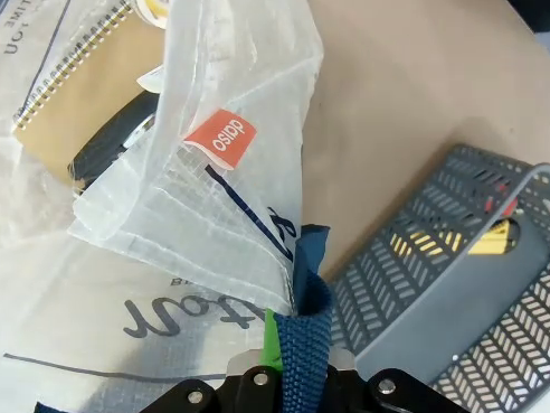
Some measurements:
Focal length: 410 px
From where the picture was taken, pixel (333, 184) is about 14.5 in away.
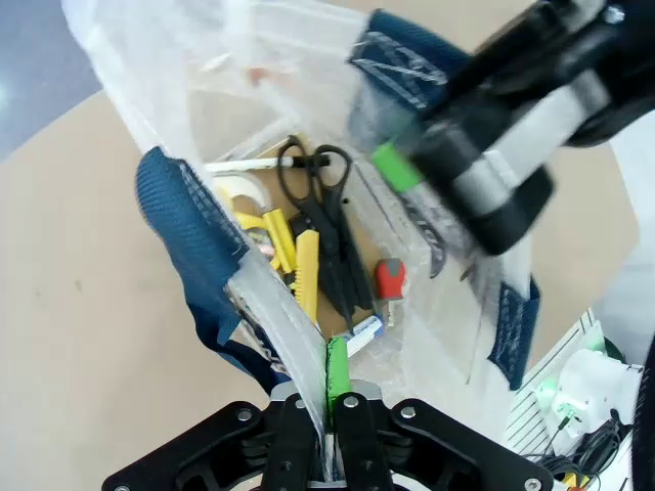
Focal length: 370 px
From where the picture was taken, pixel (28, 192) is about 12.6 in away.
